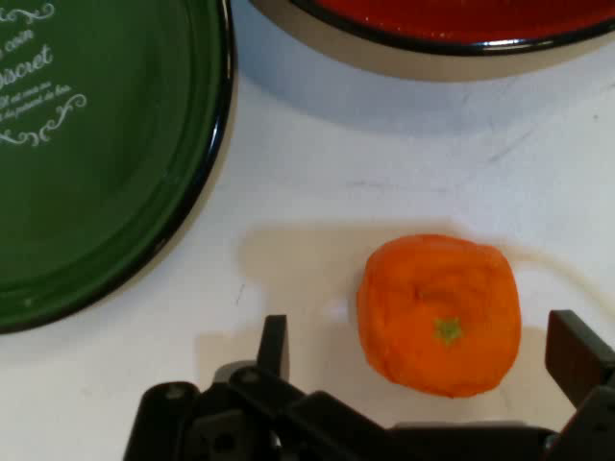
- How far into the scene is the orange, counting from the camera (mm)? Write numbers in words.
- one hundred ninety-nine millimetres
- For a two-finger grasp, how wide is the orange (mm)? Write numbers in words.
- fifty-seven millimetres
